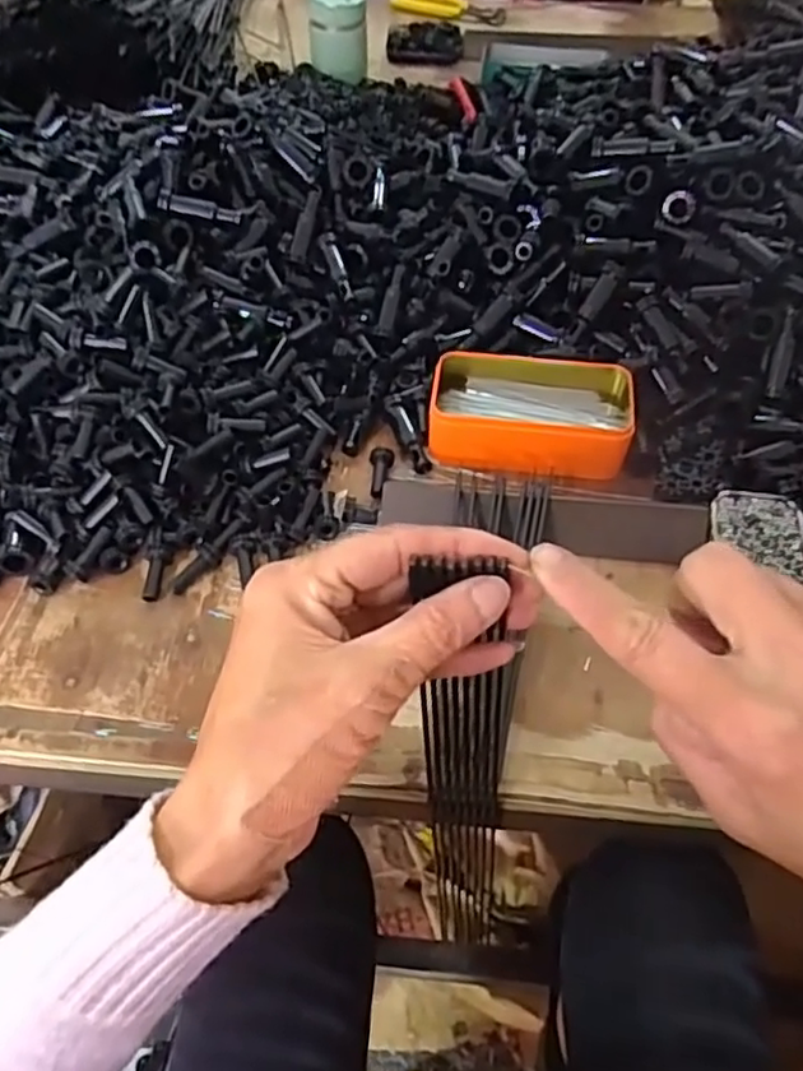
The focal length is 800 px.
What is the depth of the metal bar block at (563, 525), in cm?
54.3
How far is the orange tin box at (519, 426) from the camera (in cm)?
59.8
